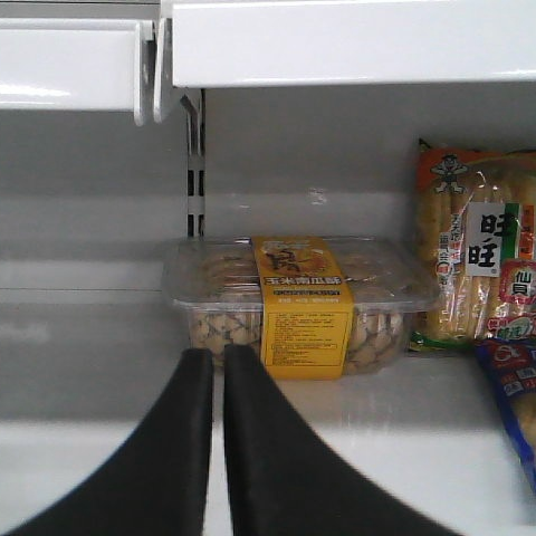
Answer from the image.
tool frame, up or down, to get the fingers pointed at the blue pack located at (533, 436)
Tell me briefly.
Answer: The gripper should go down.
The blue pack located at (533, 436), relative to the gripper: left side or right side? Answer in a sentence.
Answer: To line up with the blue pack located at (533, 436), the gripper must shift right.
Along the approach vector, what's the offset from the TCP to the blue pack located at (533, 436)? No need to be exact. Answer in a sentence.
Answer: The axial distance from the jaws to the blue pack located at (533, 436) is 9in.
